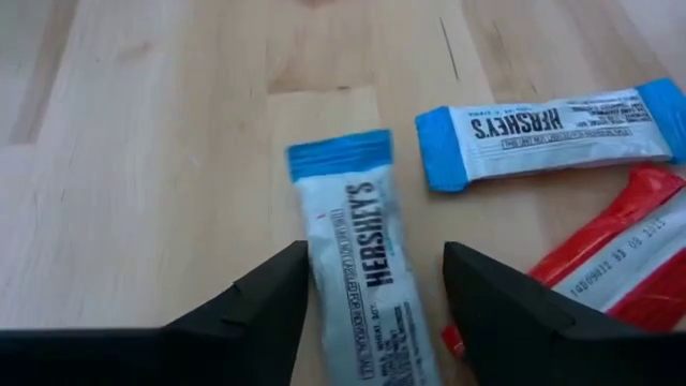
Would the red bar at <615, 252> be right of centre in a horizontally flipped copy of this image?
no
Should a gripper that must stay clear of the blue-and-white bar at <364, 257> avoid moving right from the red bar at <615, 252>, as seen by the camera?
no
